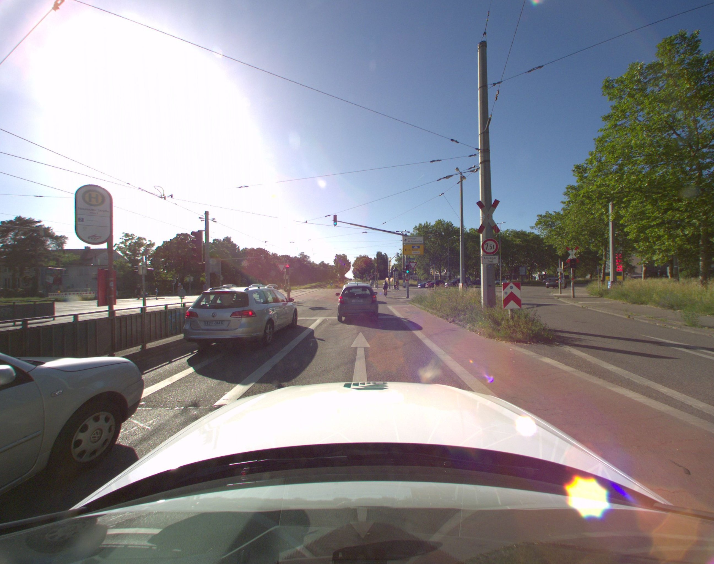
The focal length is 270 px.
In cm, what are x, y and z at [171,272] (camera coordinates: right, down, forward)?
(-4763, -204, 6679)

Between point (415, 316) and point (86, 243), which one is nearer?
point (86, 243)

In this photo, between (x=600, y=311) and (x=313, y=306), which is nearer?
(x=600, y=311)

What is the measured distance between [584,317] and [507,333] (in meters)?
6.56

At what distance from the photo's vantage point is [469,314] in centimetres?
982

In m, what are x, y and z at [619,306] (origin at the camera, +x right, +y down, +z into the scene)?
(13.04, 1.33, 13.53)

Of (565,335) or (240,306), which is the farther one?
(565,335)

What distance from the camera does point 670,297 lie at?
11.8 m

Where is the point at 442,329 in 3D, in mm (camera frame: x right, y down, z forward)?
(2599, 1577, 8653)

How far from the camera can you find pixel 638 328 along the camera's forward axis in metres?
8.64

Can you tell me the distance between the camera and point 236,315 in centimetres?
599

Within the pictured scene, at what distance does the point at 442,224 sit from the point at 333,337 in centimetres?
7102

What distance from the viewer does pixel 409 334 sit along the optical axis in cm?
784

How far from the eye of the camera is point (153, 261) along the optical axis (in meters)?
64.2

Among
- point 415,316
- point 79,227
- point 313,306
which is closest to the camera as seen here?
point 79,227

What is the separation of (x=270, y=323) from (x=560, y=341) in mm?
7512

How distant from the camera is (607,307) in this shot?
13566 millimetres

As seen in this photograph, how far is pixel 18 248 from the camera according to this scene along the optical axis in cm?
5336

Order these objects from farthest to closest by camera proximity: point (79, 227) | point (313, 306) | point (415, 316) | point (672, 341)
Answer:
point (313, 306), point (415, 316), point (672, 341), point (79, 227)

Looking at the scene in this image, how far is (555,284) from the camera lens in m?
41.4

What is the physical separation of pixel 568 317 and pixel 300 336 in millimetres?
10893

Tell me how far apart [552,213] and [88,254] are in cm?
10924

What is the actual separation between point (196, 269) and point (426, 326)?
62091 millimetres
